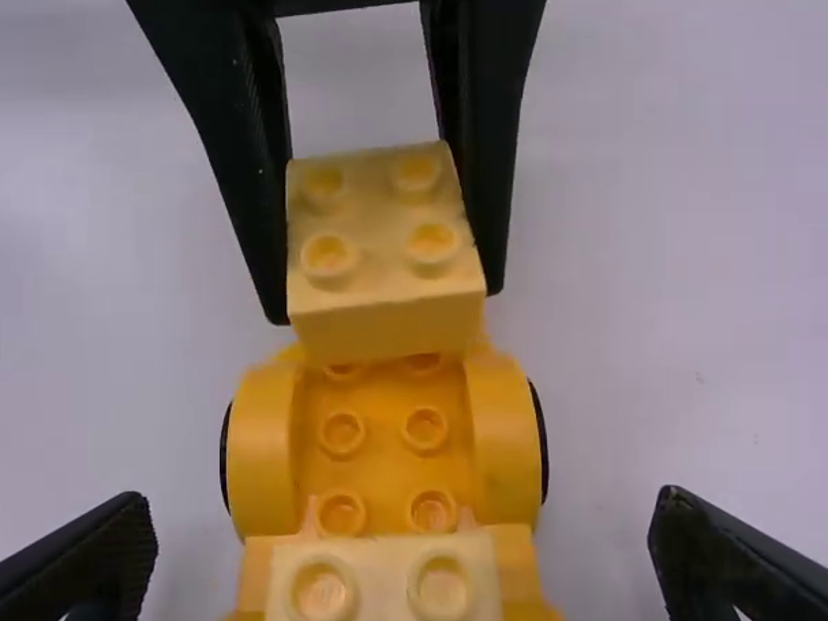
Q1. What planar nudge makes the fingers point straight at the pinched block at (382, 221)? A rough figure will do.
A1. 0 cm left, 5 cm up

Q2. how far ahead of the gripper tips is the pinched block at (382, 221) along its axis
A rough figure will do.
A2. ~2 cm

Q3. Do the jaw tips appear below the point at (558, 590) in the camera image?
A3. no

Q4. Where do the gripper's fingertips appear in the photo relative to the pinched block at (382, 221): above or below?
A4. below

